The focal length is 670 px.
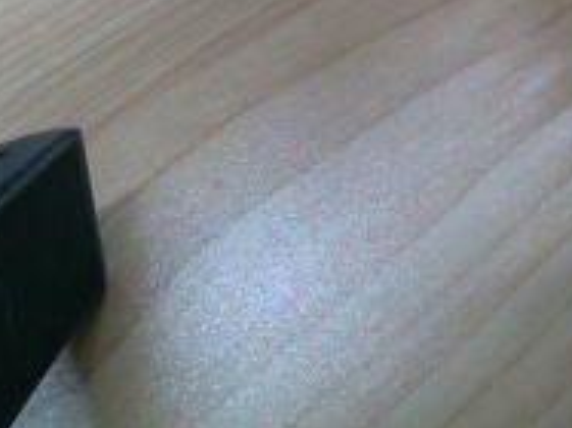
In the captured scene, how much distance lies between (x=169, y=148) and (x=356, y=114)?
31 millimetres

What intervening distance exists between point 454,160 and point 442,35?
24mm

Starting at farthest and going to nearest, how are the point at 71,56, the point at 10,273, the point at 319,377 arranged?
1. the point at 71,56
2. the point at 319,377
3. the point at 10,273

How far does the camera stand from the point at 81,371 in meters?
0.102

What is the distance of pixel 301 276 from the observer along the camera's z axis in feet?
0.334

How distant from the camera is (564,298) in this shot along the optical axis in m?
0.095

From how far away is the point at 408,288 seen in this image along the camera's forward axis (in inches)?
3.90

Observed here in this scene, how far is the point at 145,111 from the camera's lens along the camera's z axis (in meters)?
0.114

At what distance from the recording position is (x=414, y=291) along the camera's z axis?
99 millimetres

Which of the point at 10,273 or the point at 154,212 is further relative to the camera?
the point at 154,212

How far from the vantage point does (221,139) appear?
11.0 cm

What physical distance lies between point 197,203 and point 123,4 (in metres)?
0.041

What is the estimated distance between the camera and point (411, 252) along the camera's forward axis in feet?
0.330

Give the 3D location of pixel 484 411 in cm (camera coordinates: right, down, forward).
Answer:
(2.8, 2.8, 9.2)

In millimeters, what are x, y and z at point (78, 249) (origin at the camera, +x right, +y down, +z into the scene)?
(-24, 4, 85)

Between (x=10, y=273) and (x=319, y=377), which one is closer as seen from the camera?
(x=10, y=273)

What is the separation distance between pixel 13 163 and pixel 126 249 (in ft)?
0.106

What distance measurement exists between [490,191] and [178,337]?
0.171 ft

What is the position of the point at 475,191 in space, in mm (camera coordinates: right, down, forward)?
(30, -4, 102)

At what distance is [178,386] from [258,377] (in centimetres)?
1.1

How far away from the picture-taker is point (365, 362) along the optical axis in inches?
3.81

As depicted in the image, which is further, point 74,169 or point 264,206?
point 264,206

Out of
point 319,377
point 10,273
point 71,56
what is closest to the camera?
point 10,273
